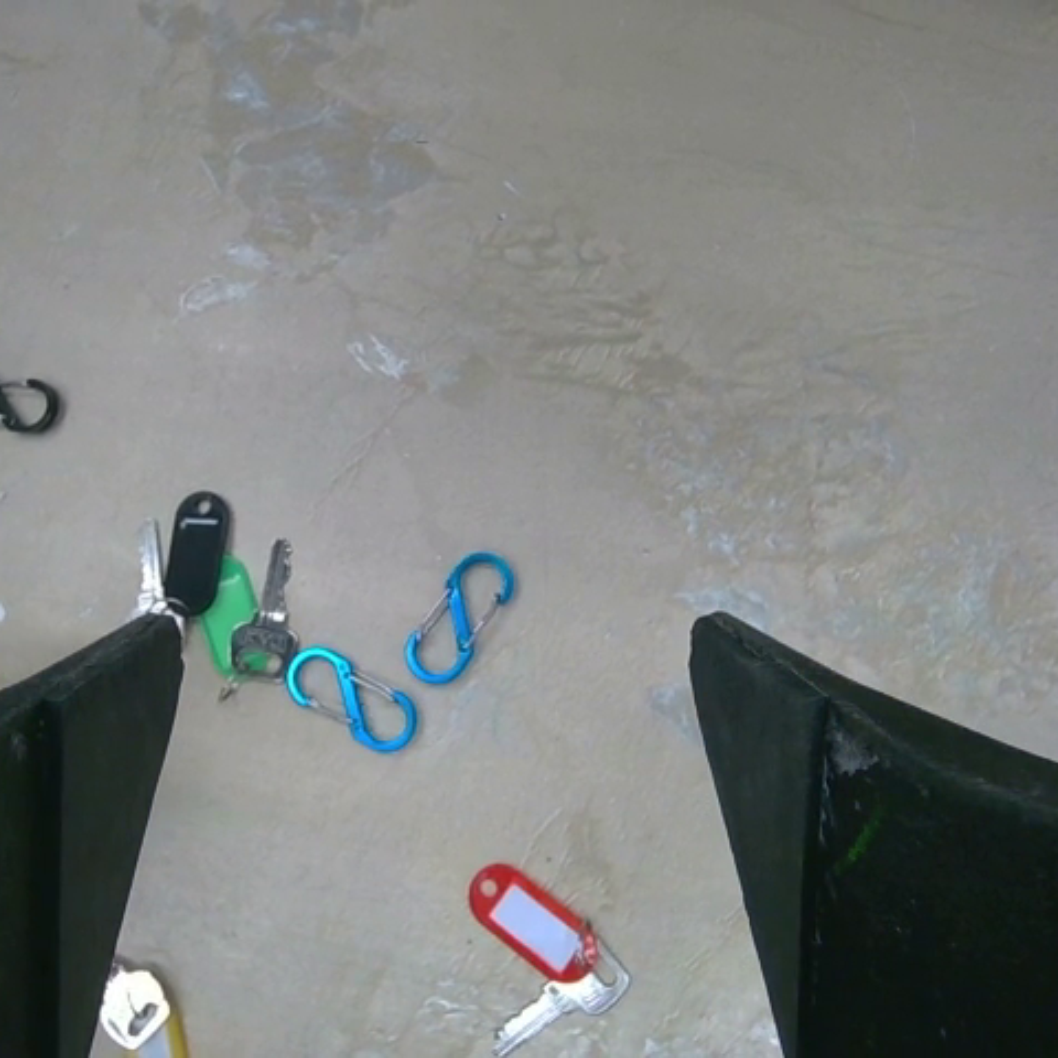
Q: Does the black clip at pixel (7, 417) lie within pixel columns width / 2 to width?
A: No.
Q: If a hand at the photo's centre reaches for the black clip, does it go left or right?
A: Left.
